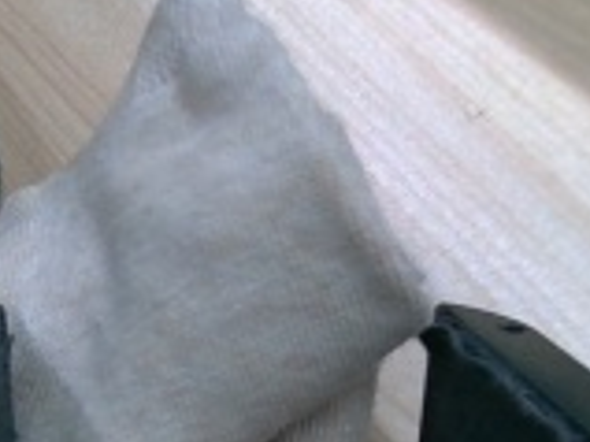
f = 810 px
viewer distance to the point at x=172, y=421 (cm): 9
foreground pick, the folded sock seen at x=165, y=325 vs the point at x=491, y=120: folded sock seen at x=165, y=325
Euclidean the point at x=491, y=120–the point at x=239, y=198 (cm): 7
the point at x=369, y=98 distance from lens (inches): 6
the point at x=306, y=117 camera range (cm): 8
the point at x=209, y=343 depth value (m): 0.09
